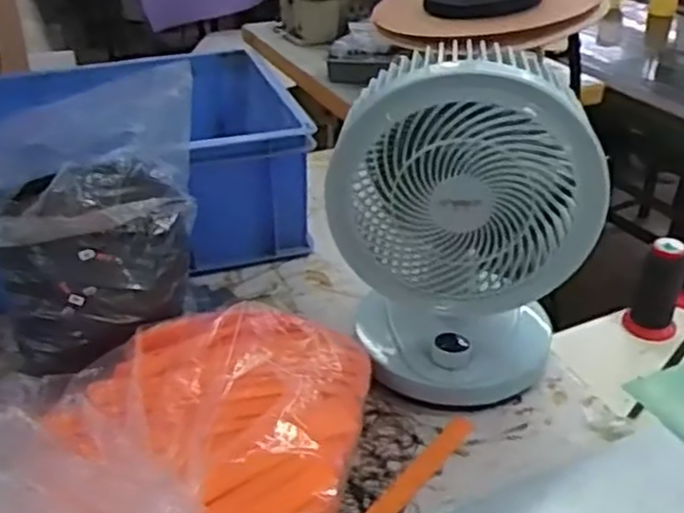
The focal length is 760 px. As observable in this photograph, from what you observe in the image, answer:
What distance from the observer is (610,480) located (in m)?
0.596

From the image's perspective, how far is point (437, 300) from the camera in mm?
702

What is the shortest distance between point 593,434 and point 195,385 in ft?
1.195

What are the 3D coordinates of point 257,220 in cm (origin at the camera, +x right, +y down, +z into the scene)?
(-10.9, -4.6, 97.3)

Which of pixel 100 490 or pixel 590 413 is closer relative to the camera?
pixel 100 490

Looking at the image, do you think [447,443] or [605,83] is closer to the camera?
[447,443]

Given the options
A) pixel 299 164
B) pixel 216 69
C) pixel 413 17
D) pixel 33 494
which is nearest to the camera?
pixel 33 494

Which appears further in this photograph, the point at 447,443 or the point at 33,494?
the point at 447,443

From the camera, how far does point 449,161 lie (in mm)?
619

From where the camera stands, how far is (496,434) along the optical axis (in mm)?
711

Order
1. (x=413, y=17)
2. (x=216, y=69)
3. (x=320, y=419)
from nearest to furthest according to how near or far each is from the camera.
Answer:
(x=320, y=419)
(x=216, y=69)
(x=413, y=17)

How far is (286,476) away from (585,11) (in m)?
0.988

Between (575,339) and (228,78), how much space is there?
626mm

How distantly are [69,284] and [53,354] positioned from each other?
0.090 metres

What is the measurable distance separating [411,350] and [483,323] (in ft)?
0.245

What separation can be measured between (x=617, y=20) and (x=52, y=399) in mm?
1974

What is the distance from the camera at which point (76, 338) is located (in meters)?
0.770

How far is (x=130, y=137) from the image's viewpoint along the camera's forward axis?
2.272ft

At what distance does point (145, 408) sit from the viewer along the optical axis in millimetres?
624

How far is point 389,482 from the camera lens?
669mm

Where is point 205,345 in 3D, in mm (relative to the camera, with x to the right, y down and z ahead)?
(-122, 79, 674)

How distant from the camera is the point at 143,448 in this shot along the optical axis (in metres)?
0.570

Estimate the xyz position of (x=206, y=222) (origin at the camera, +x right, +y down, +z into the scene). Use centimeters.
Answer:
(-16.7, -4.2, 92.4)
